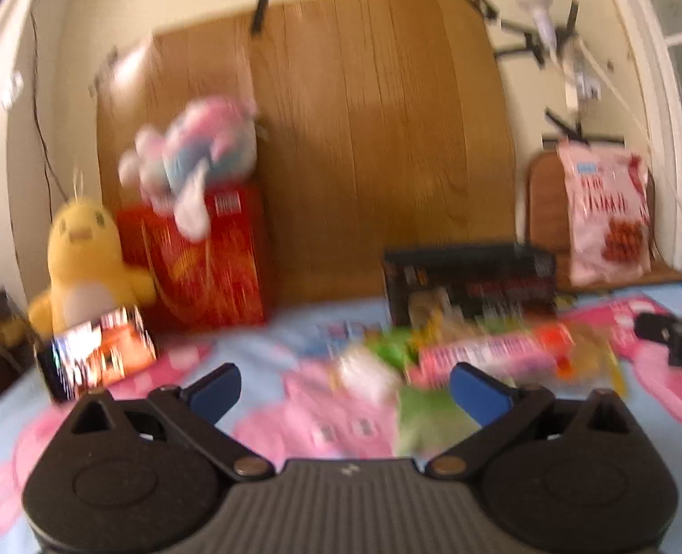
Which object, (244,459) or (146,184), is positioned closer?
(244,459)

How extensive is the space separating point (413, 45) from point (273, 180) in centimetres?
31.9

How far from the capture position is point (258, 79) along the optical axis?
464mm

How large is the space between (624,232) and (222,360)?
61.9 cm

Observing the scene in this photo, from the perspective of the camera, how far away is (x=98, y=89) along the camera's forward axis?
1.497 ft

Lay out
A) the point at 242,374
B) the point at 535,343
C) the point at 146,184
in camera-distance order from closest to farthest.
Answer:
the point at 535,343 < the point at 242,374 < the point at 146,184

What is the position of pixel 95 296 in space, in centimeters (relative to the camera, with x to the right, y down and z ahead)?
(-30.1, 2.1, 32.9)

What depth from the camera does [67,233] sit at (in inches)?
11.66

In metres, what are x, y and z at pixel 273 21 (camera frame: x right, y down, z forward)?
(-0.116, -0.432, 0.434)

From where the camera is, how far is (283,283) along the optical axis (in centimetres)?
54.0

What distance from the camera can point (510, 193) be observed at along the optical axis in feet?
1.628

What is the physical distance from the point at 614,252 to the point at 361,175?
0.437 m

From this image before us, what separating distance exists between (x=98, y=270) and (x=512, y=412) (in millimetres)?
432

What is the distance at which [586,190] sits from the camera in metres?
0.408

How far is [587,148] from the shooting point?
406 mm

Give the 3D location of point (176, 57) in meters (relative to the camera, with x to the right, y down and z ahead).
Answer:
(-0.293, -0.390, 0.444)

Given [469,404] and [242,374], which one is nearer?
[469,404]

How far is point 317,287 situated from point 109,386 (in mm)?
347

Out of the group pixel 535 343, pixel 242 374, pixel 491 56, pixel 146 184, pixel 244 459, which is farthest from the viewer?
pixel 491 56

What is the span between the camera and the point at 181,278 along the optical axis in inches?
16.57

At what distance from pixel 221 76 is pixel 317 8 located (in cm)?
19.9

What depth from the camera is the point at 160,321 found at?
43.4 centimetres

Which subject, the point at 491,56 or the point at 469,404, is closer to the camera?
the point at 469,404
